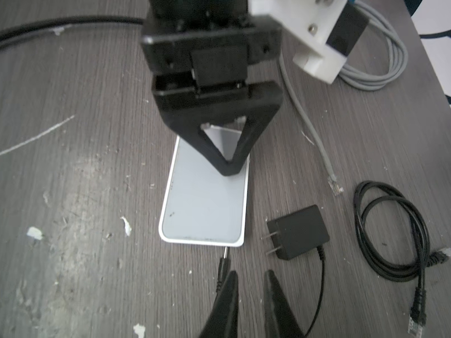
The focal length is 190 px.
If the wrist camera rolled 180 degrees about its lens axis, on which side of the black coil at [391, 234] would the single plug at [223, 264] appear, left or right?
Right
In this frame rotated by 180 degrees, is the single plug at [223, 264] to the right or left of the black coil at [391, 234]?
Right
